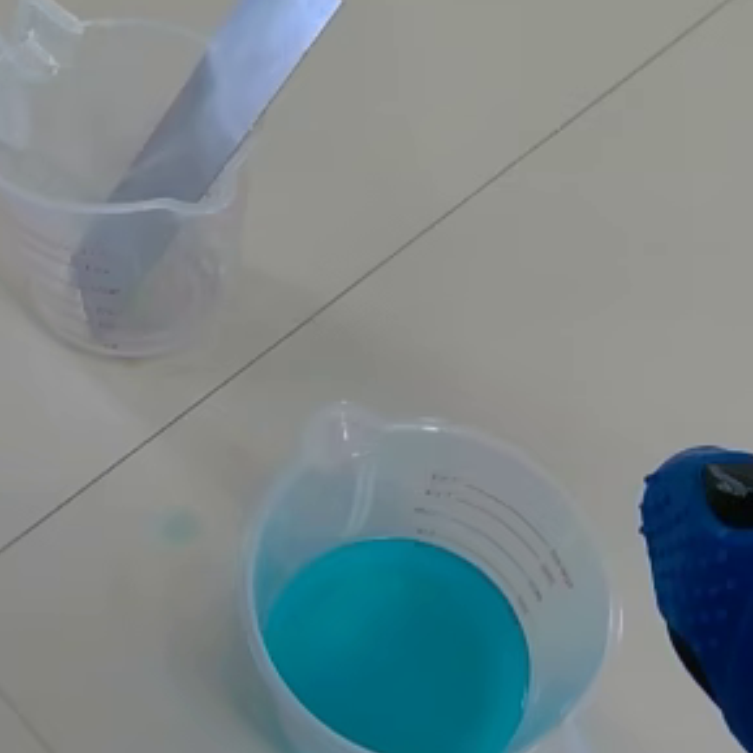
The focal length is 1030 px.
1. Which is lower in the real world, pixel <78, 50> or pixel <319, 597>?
Pixel <319, 597> is lower.
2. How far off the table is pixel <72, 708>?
It's 0.0 cm up.
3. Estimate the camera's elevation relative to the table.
The camera is at 32.7 cm.
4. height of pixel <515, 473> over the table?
Its height is 8.8 cm.
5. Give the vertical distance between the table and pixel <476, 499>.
It's 7.3 cm up.
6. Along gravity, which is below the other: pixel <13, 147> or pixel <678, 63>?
Pixel <678, 63> is lower.
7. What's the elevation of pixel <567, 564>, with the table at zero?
It's 7.5 cm up.
